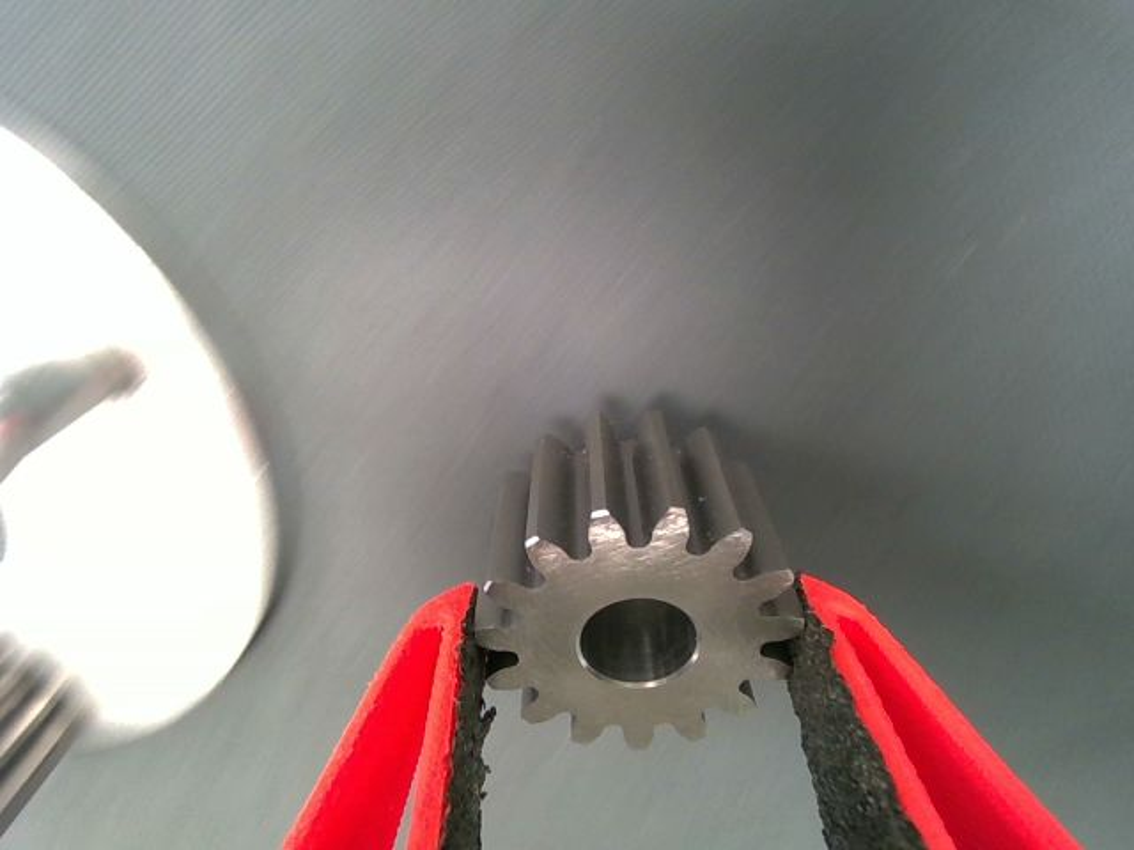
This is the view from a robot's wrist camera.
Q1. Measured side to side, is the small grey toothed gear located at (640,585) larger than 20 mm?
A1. yes

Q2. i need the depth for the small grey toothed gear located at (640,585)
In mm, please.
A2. roughly 80 mm

